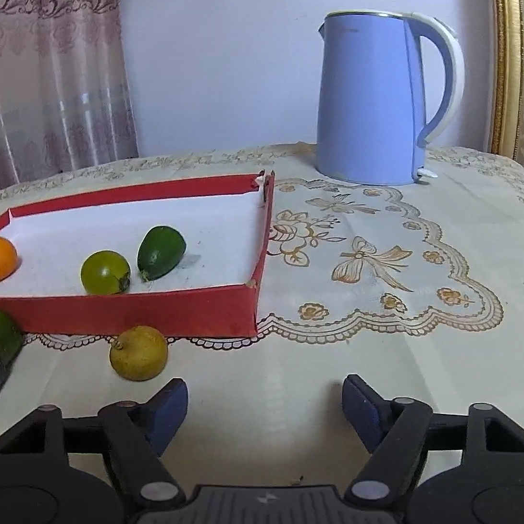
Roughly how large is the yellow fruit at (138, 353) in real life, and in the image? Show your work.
True size ≈ 2.8 cm
Opposite edges: (138, 325), (138, 381)
Size in the image = 381 - 325 = 56 px
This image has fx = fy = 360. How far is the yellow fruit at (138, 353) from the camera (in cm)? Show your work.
Distance from the camera = focal length × true size / size in the image = 360 × 2.8 / 56 = 18.0 cm
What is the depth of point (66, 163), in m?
1.05
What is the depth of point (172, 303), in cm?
18.2
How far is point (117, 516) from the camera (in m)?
0.05
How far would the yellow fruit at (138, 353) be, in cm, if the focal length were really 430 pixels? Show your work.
Distance from the camera = focal length × true size / size in the image = 430 × 2.8 / 56 = 21.5 cm
